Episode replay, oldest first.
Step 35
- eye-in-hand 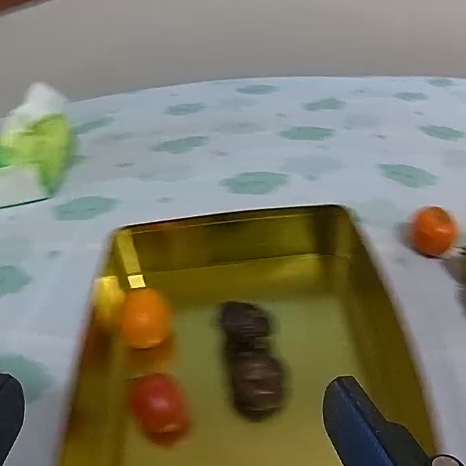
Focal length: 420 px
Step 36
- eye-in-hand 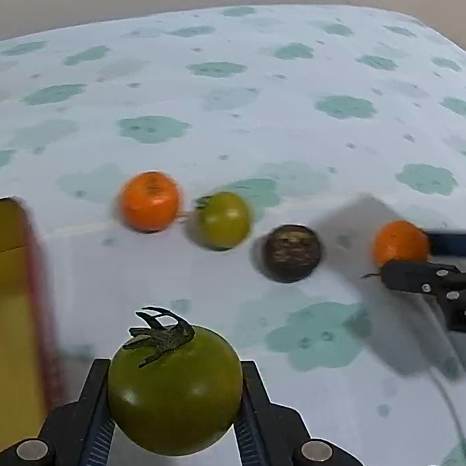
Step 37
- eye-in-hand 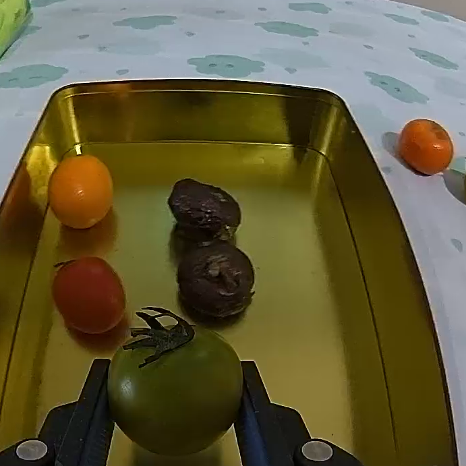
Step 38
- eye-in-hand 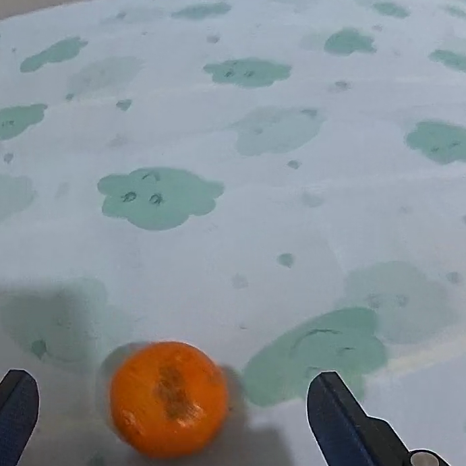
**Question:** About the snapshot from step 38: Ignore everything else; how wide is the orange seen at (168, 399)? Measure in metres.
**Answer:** about 0.041 m

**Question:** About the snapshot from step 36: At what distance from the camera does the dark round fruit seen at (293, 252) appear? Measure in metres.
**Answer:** about 0.245 m

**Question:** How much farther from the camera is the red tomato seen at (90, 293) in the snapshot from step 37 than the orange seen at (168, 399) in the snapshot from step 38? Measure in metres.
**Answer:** 0.043 m

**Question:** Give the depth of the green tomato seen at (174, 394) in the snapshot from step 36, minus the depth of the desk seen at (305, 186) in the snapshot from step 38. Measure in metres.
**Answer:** -0.120 m

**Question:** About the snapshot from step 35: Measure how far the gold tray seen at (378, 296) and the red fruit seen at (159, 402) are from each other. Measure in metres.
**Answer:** about 0.142 m

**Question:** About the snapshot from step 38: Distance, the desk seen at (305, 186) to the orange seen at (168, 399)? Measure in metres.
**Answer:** about 0.144 m

